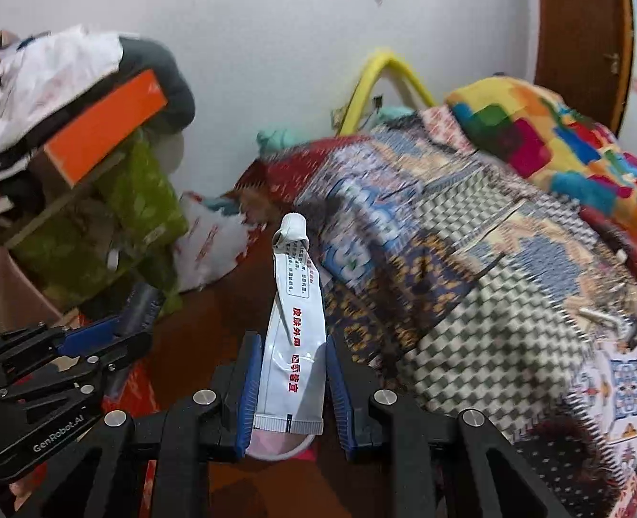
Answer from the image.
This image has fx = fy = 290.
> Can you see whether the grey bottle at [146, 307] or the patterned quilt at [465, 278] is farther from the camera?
the patterned quilt
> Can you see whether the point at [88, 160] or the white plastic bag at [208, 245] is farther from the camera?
the white plastic bag at [208, 245]
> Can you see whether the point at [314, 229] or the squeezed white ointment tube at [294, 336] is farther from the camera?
the point at [314, 229]
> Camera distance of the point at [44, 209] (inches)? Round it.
about 15 inches
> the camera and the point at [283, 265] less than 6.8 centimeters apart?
no
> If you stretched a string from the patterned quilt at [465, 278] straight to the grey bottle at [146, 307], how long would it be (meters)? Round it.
about 0.35 meters
